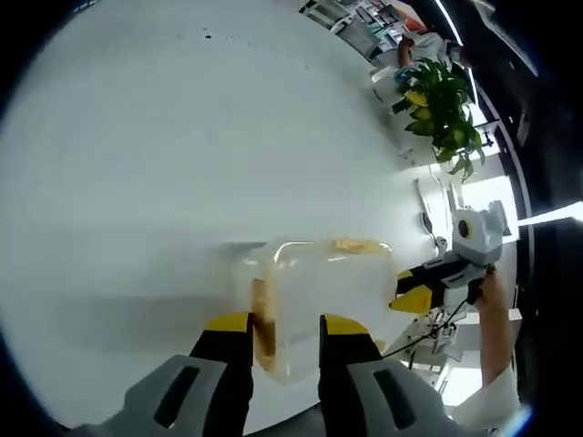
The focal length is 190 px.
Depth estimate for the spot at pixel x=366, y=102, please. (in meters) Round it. Roughly 0.42 m.
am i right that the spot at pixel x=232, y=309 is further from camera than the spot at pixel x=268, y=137 Nope.
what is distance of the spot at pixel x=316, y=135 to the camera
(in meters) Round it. Roughly 0.27 m.
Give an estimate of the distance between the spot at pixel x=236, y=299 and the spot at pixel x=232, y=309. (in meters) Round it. Roughly 0.01 m.
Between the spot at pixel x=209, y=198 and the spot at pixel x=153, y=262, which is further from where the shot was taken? The spot at pixel x=209, y=198.
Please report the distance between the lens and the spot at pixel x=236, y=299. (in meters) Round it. Roughly 0.17 m.
